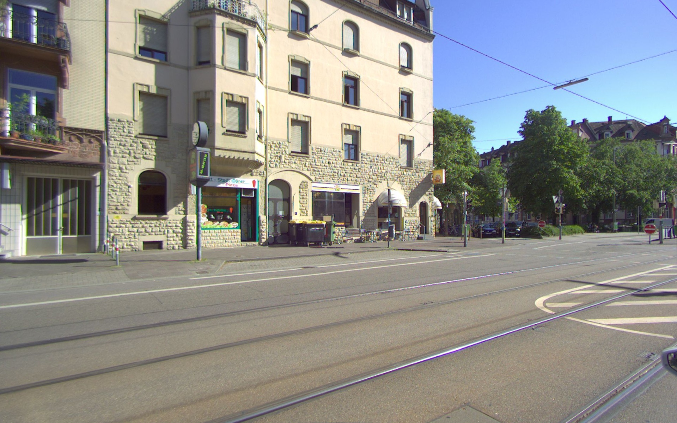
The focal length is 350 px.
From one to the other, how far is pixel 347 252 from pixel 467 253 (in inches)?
218

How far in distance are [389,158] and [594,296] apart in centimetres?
1895

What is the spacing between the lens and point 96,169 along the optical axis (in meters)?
14.9

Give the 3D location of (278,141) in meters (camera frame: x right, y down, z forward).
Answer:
(-3.55, -3.96, 19.70)

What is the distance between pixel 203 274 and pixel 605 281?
10.7m

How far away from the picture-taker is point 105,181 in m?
15.1

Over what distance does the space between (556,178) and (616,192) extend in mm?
21036

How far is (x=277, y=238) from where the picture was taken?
19.9 m

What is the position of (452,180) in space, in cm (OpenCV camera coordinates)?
(1011, -295, 3160)

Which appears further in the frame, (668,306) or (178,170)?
(178,170)

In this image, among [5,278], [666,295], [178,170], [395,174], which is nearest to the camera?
[666,295]

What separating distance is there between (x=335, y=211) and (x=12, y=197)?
1823 cm

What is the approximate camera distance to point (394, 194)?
23.6 metres

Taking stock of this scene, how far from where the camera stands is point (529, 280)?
8236 millimetres

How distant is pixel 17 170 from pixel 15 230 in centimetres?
226

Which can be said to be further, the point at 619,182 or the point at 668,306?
the point at 619,182

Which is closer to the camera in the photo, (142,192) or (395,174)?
(142,192)

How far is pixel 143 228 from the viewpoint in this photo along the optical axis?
1580cm

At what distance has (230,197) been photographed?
71.0ft

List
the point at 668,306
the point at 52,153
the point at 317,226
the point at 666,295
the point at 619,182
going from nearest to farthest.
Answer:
the point at 668,306 < the point at 666,295 < the point at 52,153 < the point at 317,226 < the point at 619,182

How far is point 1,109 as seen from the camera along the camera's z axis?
43.6 feet

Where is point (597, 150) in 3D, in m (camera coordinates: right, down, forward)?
(35.60, -8.48, 48.23)

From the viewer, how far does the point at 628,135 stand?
64.5 m
